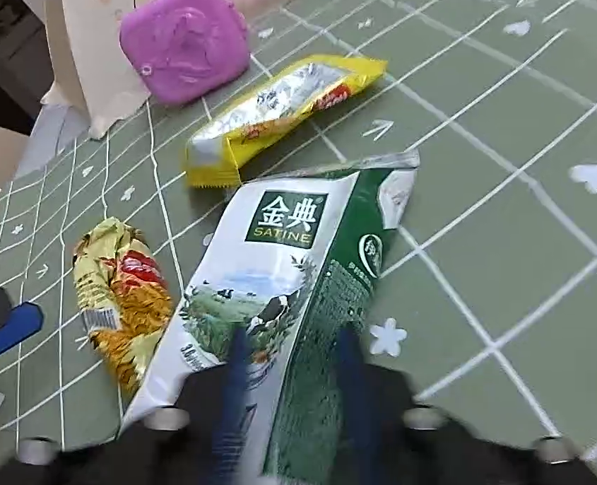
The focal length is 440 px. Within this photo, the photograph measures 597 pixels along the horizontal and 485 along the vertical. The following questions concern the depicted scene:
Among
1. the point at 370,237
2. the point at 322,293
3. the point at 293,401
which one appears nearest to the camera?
the point at 293,401

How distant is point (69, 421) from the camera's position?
0.196 meters

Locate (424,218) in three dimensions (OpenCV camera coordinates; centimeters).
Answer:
(4.9, -0.9, 16.5)

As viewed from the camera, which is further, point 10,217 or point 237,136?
point 10,217

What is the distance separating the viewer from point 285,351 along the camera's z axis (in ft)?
0.382

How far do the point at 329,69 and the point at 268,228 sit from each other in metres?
0.108

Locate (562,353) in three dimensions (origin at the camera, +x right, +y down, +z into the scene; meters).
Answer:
(0.081, 0.034, 0.114)

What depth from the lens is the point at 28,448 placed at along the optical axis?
0.066 metres

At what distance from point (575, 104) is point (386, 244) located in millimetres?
107

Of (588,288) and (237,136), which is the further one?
(237,136)

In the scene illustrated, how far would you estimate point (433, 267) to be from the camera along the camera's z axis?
0.500 ft

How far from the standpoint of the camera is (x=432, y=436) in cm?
7.2

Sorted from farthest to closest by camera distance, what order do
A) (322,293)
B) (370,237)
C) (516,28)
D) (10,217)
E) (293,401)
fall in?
(10,217)
(516,28)
(370,237)
(322,293)
(293,401)

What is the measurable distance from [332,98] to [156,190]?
0.132m

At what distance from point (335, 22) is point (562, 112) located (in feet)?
0.615

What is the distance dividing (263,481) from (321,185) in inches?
4.01

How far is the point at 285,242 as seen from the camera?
0.481 feet

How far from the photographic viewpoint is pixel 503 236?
0.475ft

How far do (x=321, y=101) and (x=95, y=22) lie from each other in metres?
0.304

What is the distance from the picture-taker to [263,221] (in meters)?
0.157

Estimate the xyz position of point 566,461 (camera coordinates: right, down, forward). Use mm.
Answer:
(50, 41, 63)

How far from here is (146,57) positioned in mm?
279

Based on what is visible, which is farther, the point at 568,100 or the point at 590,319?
the point at 568,100
